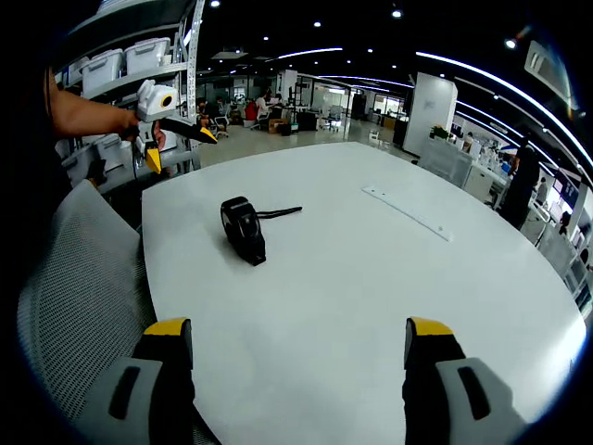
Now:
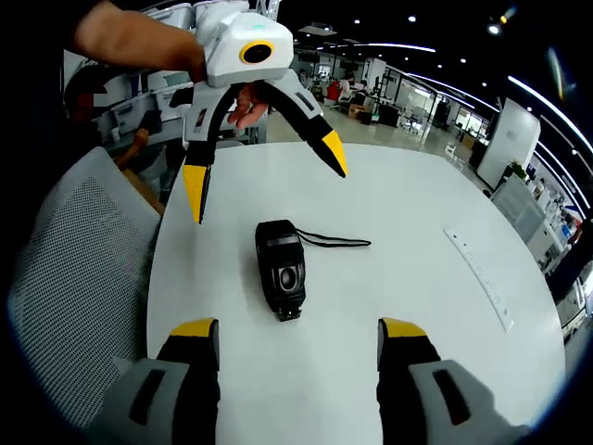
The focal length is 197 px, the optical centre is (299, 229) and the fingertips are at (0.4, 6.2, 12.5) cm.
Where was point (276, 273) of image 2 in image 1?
[242, 224]
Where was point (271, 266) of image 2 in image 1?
[238, 219]
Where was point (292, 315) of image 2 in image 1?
[260, 260]
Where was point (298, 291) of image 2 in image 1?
[259, 236]
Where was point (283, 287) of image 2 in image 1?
[249, 233]
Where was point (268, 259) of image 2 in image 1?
[234, 217]
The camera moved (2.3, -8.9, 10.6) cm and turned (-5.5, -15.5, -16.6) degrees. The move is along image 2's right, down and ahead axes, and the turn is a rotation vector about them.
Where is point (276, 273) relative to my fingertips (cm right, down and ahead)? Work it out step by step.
In image 1: (242, 224)
Lens distortion: small
With the camera's turn undone = (242, 224) rotated by (5.5, 15.5, 16.6) degrees = (302, 198)
Parallax in y = 198 − 273 = -75 px
Pixels from centre = 198 − 229 = -31 px
Depth = (focal length × move down − pixels from centre × move ahead) ÷ parallax = (197 × (-8.9) − (-31) × 10.6) ÷ (-75) = (-1753.3 − (-328.6)) ÷ (-75) = -1424.7 ÷ (-75) = 19.0 cm
Right of the camera ≈ -2.3 cm
Down from the camera ≈ 4.4 cm
Offset = (right, down, depth) − fingertips = (-2.3, 4.4, 19.0) − (0.4, 6.2, 12.5) = (-2.7, -1.8, 6.5) cm
Between the fingers? no
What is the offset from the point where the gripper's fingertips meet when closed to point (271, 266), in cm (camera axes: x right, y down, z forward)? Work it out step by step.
In image 1: (238, 219)
Lens distortion: small
With the camera's turn undone = (238, 219) rotated by (5.5, 15.5, 16.6) degrees = (300, 192)
Parallax in y = 192 − 266 = -74 px
Pixels from centre = 192 − 229 = -37 px
Depth = (focal length × move down − pixels from centre × move ahead) ÷ parallax = (197 × (-8.9) − (-37) × 10.6) ÷ (-74) = (-1753.3 − (-392.2)) ÷ (-74) = -1361.1 ÷ (-74) = 18.4 cm
Right of the camera = (x − centre x) × depth ÷ focal length = (271 − 299) × 18.4 ÷ 197 = -2.6 cm
Down from the camera = (y − centre y) × depth ÷ focal length = (266 − 229) × 18.4 ÷ 197 = 3.5 cm
Offset = (right, down, depth) − fingertips = (-2.6, 3.5, 18.4) − (0.4, 6.2, 12.5) = (-3.0, -2.7, 5.9) cm
Between the fingers? no
